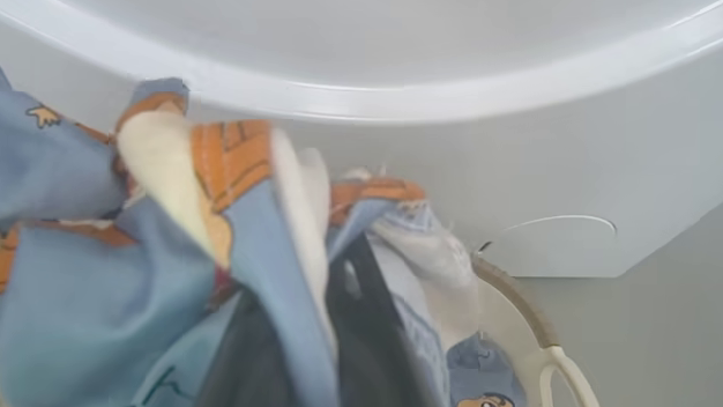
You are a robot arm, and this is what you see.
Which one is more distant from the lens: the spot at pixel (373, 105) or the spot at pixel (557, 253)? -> the spot at pixel (557, 253)
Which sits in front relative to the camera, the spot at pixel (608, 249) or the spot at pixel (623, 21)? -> the spot at pixel (623, 21)
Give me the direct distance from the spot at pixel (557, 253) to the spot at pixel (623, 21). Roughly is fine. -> 0.24 m
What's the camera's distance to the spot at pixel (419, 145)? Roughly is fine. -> 0.30 m
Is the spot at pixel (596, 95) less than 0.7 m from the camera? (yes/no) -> yes
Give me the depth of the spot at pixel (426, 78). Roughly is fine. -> 0.27 m
